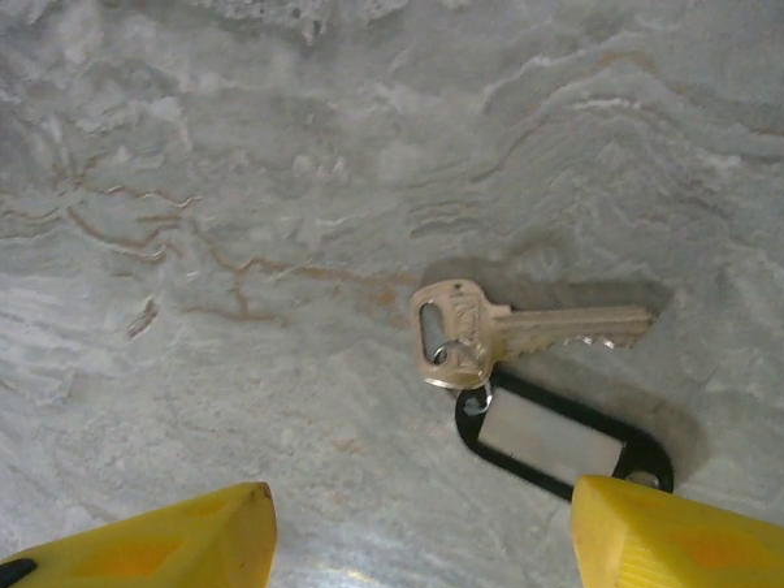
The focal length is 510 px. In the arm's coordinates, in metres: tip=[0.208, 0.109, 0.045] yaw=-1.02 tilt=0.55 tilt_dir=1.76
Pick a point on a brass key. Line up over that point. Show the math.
Brass key: at (522, 333)
Spot straight below the gripper: (487, 433)
Error right in the picture ≈ 0.007 m
Error up in the picture ≈ 0.025 m
Picture right, in the arm's axes = (cos(yaw), sin(yaw)) = (cos(-1.02), sin(-1.02)) = (0.523, -0.852)
Picture up, in the arm's axes = (-sin(yaw), cos(yaw)) = (0.852, 0.523)
Move = error right * picture right + error up * picture up = 0.007 * (0.523, -0.852) + 0.025 * (0.852, 0.523) = (0.025, 0.007) m
Goal = tip + move = (0.208, 0.109) + (0.025, 0.007) = (0.233, 0.116) m
Distance to move = sqrt(0.025^2 + 0.007^2) = 0.026 m
Lined up already (within 0.02 m)? 0.026 >= 0.02, so no
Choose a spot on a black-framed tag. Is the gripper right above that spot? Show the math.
Black-framed tag: at (563, 444)
Spot straight below the gripper: (487, 433)
Error right in the picture ≈ 0.017 m
Error up in the picture ≈ 0.001 m
Picture right, in the arm's axes = (cos(yaw), sin(yaw)) = (cos(-1.02), sin(-1.02)) = (0.523, -0.852)
Picture up, in the arm's axes = (-sin(yaw), cos(yaw)) = (0.852, 0.523)
Move = error right * picture right + error up * picture up = 0.017 * (0.523, -0.852) + 0.001 * (0.852, 0.523) = (0.010, -0.014) m
Goal = tip + move = (0.208, 0.109) + (0.010, -0.014) = (0.218, 0.095) m
Distance to move = sqrt(0.010^2 + (-0.014)^2) = 0.017 m
Lined up (within 0.02 m)? 0.017 < 0.02, so yes
